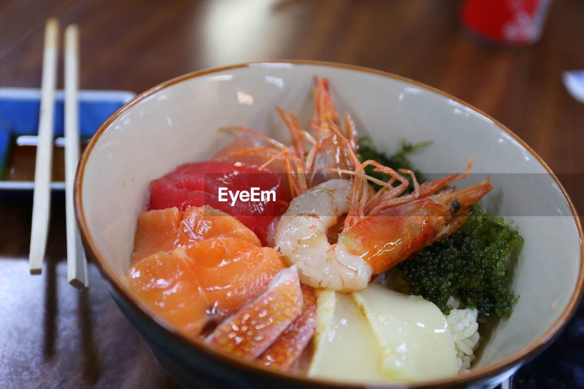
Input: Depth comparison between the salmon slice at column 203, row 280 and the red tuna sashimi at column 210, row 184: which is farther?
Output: red tuna sashimi
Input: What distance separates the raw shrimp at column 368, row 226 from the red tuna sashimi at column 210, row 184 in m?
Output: 0.063
